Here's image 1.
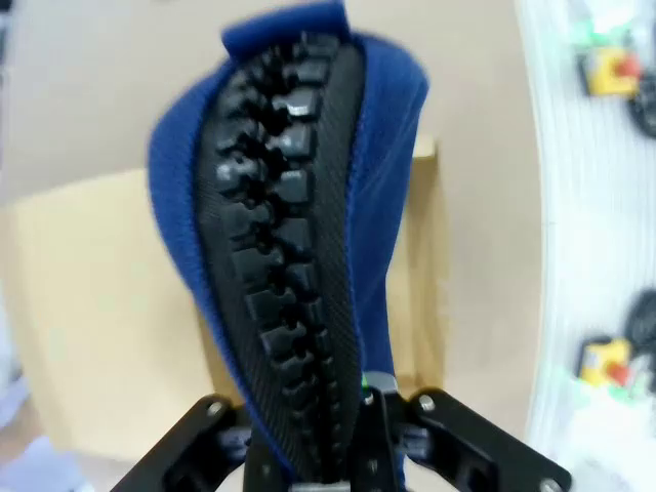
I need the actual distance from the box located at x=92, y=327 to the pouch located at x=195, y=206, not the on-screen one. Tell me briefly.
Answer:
Around 25.8 cm.
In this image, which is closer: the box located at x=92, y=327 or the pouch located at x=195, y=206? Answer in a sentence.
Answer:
The pouch is nearer.
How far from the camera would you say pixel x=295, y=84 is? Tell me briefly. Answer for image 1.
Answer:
6.7 cm, roughly.
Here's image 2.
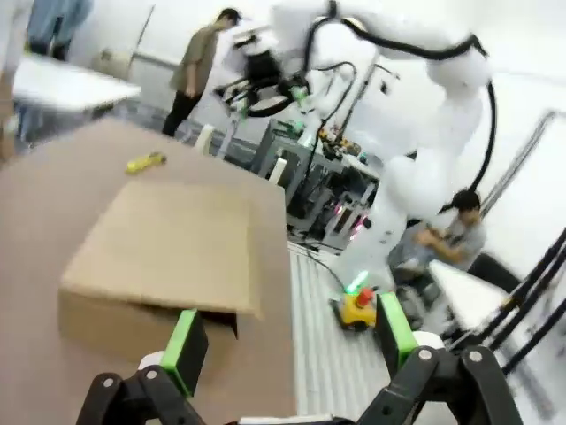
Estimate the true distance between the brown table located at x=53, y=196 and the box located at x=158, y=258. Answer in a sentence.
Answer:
The distance is about 29.2 cm.
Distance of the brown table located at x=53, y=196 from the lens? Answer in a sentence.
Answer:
That's 43.6 cm.
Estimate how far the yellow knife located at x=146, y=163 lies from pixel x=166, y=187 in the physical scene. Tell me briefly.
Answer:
Close to 26.7 cm.
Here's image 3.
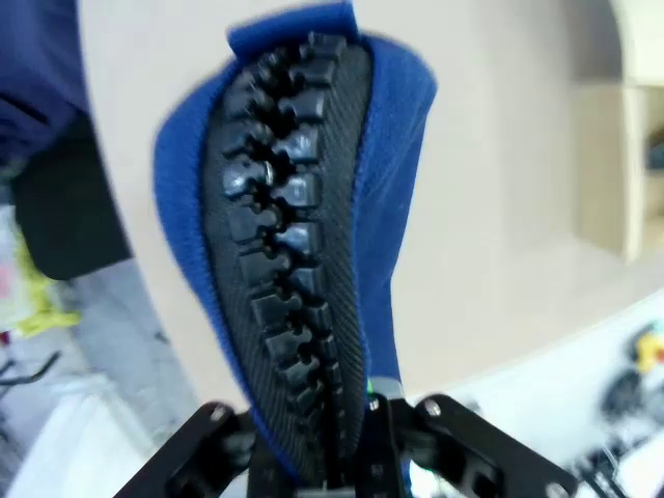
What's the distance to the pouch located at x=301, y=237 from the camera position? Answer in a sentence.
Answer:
I'd say 7.0 cm.
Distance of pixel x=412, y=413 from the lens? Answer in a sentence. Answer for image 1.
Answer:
Pixel x=412, y=413 sits about 10.0 cm away.
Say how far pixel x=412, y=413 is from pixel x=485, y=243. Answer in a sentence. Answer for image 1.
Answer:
I get 28.7 cm.
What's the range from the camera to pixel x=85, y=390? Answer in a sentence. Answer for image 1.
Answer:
It's 25.9 cm away.
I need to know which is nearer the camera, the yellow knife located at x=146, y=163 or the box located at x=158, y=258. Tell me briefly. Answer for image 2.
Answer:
Going with the box.
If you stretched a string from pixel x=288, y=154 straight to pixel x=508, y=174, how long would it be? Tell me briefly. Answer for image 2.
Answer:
About 200.3 cm apart.
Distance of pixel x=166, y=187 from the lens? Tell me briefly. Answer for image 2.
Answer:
46.6 cm, roughly.
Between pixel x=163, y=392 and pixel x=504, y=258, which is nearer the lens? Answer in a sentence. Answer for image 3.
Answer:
It looks like pixel x=504, y=258 is nearer.
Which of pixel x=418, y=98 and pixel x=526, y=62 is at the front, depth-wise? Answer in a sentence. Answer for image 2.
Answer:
The closer one is pixel x=526, y=62.
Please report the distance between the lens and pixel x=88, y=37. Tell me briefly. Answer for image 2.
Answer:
311.7 cm.
